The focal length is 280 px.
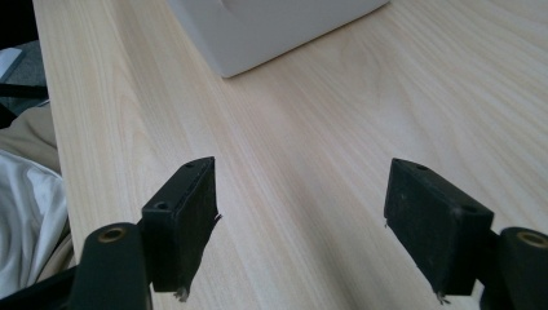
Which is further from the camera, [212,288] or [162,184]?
[162,184]

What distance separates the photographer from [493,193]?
0.16 metres

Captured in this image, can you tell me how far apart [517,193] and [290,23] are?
0.574ft

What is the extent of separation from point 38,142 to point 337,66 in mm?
376

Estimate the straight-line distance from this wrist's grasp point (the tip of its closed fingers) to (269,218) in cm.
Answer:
7.8

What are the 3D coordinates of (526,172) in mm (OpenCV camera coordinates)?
(146, 10, 161)

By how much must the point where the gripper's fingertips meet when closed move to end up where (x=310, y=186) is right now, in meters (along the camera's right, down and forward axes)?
(0.015, 0.014, 0.072)

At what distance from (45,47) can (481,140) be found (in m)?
0.41

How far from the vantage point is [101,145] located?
23.3 cm

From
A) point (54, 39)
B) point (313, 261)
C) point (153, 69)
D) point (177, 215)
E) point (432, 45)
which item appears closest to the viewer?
point (177, 215)

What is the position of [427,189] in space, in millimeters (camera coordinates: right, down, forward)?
(43, 10, 78)

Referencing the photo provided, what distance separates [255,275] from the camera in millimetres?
170

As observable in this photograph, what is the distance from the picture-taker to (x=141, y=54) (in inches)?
10.37

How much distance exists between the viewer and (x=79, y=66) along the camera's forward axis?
0.28 m

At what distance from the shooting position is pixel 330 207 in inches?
6.94

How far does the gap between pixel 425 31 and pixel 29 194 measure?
0.42 m

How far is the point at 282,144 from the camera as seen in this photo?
0.655ft

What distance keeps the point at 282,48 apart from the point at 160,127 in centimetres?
11.5

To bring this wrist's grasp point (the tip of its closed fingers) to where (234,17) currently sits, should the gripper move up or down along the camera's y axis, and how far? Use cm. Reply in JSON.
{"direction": "up", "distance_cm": 9.3}

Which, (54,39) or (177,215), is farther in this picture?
(54,39)

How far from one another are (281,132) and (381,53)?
98mm

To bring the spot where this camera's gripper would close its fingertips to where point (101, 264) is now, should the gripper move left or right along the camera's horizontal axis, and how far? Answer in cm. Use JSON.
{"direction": "left", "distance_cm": 4.4}

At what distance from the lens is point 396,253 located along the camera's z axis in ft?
0.52

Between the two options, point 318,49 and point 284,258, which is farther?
point 318,49

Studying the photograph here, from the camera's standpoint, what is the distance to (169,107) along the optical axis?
233mm

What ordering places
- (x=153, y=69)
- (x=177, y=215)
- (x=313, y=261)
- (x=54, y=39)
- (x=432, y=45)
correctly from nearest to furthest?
(x=177, y=215), (x=313, y=261), (x=432, y=45), (x=153, y=69), (x=54, y=39)

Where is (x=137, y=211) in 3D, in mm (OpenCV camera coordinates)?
(-98, 41, 203)
